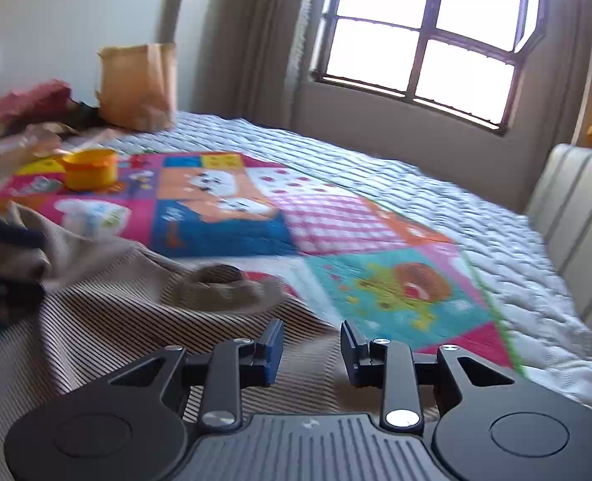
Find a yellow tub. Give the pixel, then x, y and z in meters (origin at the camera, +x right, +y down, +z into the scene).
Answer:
[91,168], at (-0.382, -0.138, 0.482)

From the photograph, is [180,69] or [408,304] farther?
[180,69]

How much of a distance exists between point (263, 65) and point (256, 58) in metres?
0.09

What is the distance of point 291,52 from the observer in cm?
185.7

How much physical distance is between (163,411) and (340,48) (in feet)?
7.69

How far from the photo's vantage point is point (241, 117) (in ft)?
7.21

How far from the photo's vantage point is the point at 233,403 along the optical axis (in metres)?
0.06

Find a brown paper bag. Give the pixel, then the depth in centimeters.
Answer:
[137, 86], 90.1 centimeters

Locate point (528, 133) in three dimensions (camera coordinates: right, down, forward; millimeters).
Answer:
(1381, -664, 1414)

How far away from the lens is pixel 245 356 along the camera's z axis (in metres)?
0.09

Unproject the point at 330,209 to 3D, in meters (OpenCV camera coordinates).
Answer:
(0.061, -0.054, 0.543)

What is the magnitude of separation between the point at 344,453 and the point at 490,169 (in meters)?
2.03

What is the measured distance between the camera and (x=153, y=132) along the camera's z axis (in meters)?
1.00

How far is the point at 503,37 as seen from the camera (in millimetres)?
1365

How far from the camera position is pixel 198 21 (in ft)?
5.09

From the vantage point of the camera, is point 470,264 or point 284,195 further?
point 284,195

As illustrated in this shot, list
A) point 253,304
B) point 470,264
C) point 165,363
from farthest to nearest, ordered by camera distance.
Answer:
point 470,264
point 253,304
point 165,363

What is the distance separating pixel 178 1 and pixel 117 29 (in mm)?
416

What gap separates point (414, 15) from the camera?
1.58 metres
